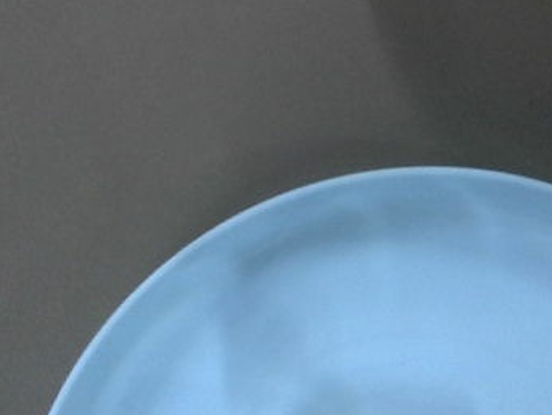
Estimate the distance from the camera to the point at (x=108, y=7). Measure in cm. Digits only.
18

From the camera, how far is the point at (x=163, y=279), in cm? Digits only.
16

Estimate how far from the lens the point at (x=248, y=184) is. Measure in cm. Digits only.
18

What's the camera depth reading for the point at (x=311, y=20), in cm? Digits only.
18

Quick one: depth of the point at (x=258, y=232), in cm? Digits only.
17

